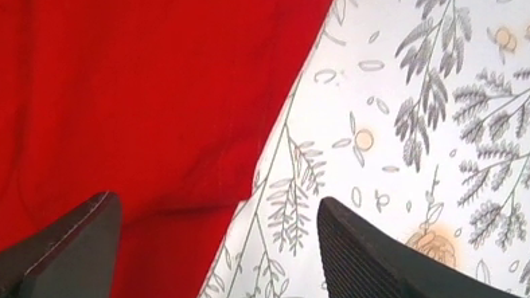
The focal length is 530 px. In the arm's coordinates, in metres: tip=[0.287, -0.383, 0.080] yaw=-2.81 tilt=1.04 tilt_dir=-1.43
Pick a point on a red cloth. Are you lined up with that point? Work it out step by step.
Red cloth: at (58, 10)
Going straight down, the gripper lands at: (184, 208)
Error right in the image ≈ -0.046 m
Error up in the image ≈ 0.067 m
Image right, in the arm's axes = (cos(yaw), sin(yaw)) = (cos(-2.81), sin(-2.81)) = (-0.946, -0.326)
Image up, in the arm's axes = (-sin(yaw), cos(yaw)) = (0.326, -0.946)
Move = error right * image right + error up * image up = -0.046 * (-0.946, -0.326) + 0.067 * (0.326, -0.946) = (0.065, -0.048) m
Goal = tip + move = (0.287, -0.383) + (0.065, -0.048) = (0.352, -0.431) m
Distance to move = sqrt(0.065^2 + (-0.048)^2) = 0.081 m
Lined up (within 0.02 m)? 0.081 >= 0.02, so no
